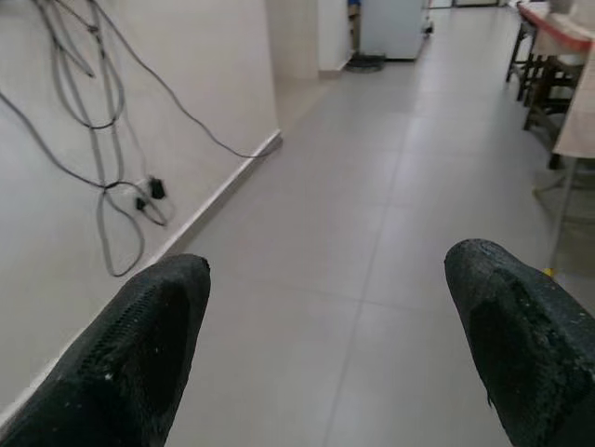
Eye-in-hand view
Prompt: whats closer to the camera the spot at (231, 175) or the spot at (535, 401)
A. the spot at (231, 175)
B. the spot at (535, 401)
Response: B

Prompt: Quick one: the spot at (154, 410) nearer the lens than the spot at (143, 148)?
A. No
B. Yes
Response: B

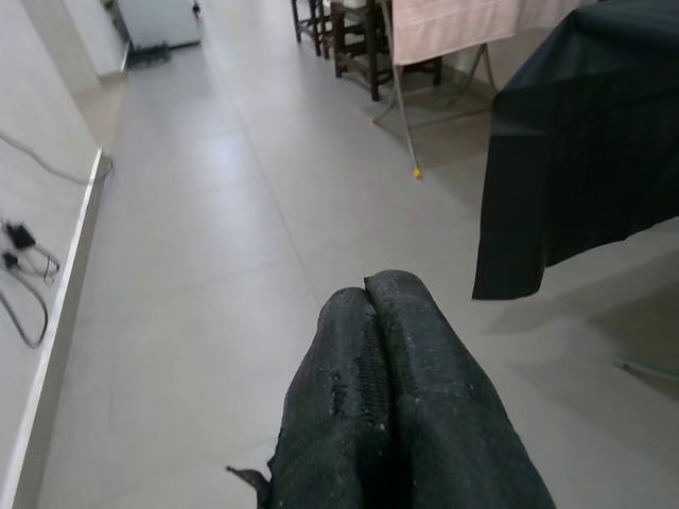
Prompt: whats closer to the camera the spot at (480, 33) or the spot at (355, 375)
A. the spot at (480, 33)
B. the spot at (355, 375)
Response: B

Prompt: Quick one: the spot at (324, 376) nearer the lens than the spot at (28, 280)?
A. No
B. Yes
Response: B

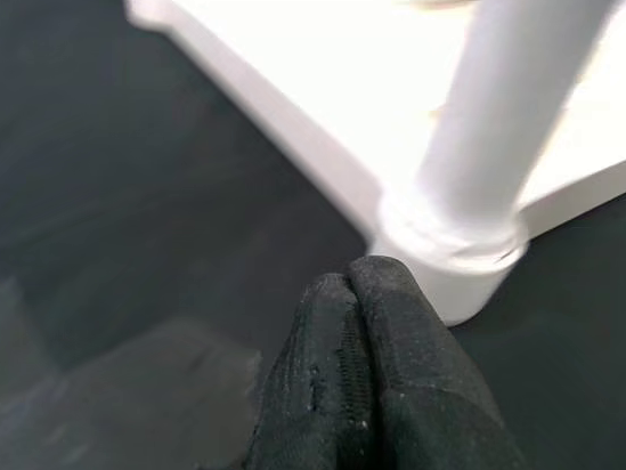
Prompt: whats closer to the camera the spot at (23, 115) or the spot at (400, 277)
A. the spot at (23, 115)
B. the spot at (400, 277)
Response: B

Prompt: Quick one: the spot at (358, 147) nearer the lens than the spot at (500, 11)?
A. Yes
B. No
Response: B

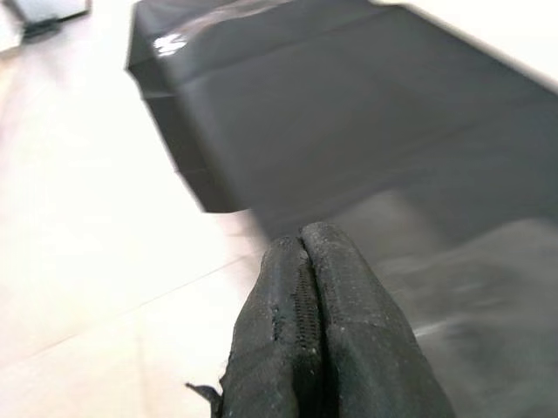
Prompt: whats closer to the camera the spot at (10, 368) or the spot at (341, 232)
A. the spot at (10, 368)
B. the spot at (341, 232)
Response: B

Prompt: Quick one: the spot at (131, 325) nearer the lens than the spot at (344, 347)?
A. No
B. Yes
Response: A

